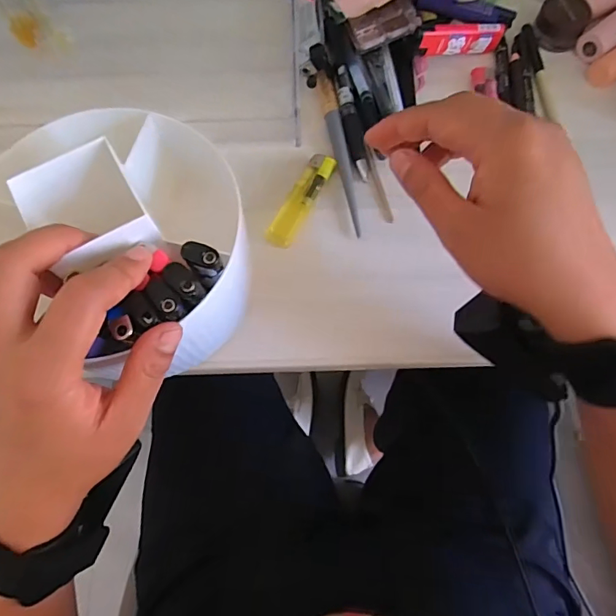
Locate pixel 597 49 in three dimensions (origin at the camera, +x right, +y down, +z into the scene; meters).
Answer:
(0.228, -0.204, 0.367)

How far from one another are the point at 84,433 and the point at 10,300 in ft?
0.210

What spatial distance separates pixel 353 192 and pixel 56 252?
207 millimetres

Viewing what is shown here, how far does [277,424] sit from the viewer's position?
0.535 meters

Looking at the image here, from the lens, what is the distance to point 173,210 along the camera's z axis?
1.047ft

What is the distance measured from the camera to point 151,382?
0.216 meters

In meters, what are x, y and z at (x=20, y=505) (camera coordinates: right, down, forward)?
(-0.128, 0.088, 0.208)

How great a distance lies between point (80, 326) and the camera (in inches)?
7.52

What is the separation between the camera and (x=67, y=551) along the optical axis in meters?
0.240

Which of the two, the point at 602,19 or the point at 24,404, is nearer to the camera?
the point at 24,404

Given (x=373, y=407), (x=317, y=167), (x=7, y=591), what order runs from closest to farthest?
1. (x=7, y=591)
2. (x=317, y=167)
3. (x=373, y=407)

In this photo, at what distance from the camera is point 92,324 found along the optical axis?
0.643 ft

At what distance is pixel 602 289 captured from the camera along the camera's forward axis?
7.51 inches

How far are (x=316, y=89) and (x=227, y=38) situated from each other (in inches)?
5.23

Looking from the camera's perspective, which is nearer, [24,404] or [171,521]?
[24,404]

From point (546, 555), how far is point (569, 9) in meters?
0.477

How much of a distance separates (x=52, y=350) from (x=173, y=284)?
0.058 m

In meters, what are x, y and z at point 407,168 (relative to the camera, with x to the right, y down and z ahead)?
(0.048, -0.067, 0.223)

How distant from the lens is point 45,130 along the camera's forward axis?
10.35 inches

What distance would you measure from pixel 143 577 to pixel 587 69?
611 mm

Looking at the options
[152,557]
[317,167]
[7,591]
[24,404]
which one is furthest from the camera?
[152,557]

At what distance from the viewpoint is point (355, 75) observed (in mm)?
353

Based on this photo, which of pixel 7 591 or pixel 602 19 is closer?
pixel 7 591
